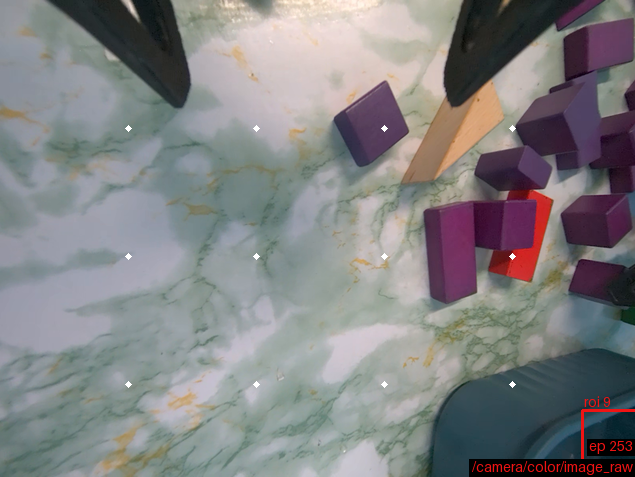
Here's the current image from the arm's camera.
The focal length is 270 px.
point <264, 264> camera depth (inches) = 6
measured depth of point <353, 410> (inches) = 7
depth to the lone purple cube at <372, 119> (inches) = 6
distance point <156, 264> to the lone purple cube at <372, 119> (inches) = 5
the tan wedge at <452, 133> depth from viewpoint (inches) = 6
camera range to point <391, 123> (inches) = 6
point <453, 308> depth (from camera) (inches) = 8
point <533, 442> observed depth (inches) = 6
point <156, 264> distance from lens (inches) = 5
